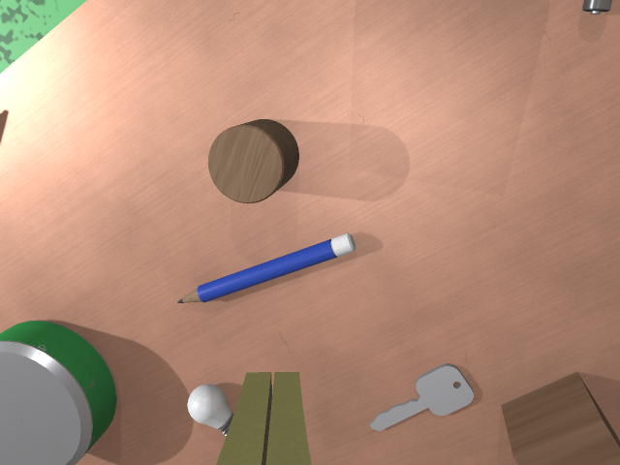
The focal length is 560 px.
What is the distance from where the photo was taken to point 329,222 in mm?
281

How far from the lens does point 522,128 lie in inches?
9.91

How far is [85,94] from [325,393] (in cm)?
20.3

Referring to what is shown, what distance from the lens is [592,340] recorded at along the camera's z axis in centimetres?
27.2

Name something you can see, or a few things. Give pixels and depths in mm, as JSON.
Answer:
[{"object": "can", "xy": [51, 394], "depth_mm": 300}, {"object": "pen", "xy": [272, 269], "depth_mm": 283}, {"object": "bulb", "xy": [210, 407], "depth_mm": 302}, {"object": "cube", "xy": [560, 426], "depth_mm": 250}, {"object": "key", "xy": [431, 396], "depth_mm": 293}, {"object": "cylinder", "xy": [253, 160], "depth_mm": 244}]

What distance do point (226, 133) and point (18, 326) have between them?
17.9cm

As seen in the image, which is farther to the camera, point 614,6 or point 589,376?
point 589,376

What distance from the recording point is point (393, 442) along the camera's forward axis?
0.308m

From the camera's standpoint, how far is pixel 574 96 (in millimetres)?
244

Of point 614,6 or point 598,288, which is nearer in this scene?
point 614,6

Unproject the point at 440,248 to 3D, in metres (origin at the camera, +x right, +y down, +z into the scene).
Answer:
(0.064, 0.008, 0.274)

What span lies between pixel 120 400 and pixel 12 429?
0.191 ft

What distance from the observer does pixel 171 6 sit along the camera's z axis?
26.6 cm

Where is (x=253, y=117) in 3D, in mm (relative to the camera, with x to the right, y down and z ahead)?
(-28, -56, 274)

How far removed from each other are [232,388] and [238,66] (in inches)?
6.95

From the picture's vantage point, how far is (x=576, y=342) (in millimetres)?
274

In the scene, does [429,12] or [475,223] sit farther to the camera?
[475,223]

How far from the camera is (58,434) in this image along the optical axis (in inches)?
12.06
